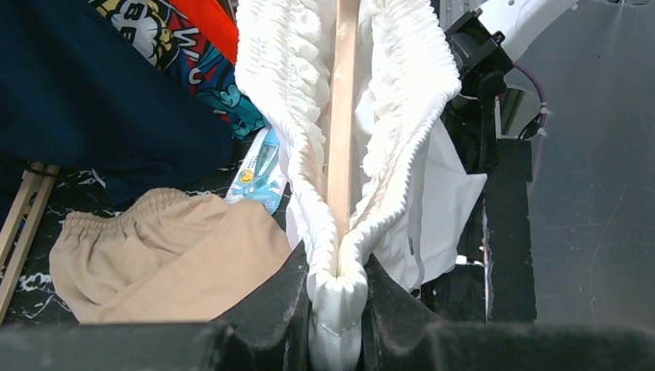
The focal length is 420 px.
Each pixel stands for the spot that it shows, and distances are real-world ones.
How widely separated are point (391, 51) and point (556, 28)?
2.043 feet

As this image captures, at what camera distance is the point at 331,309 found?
0.090 m

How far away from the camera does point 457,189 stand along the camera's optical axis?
51.6cm

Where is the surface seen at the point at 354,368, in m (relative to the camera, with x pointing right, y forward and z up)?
(0.007, 0.096, -0.043)

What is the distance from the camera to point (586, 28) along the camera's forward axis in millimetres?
647

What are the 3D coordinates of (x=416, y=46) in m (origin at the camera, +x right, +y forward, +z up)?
(0.037, 0.170, 0.057)

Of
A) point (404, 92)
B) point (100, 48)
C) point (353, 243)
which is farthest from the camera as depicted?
point (100, 48)

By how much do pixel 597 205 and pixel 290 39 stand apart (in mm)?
506

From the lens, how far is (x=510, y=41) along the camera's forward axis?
0.462 meters

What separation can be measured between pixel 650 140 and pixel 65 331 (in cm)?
68.9

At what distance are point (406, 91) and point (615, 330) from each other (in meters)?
0.139

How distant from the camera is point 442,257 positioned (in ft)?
1.611

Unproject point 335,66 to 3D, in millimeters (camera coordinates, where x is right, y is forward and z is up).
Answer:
(3, 156, 44)

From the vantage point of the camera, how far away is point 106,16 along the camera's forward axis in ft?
1.465

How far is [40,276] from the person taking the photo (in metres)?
0.583

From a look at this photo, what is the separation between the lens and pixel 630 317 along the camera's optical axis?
0.446 metres

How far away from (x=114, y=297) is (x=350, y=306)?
48.9 cm

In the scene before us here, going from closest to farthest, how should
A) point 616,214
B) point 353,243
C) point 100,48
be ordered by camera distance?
point 353,243 < point 100,48 < point 616,214

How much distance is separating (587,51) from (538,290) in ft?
1.292

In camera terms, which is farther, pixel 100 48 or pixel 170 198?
pixel 170 198

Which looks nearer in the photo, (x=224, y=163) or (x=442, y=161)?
(x=442, y=161)

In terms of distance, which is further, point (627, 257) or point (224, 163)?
point (224, 163)

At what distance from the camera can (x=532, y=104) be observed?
58.4 centimetres
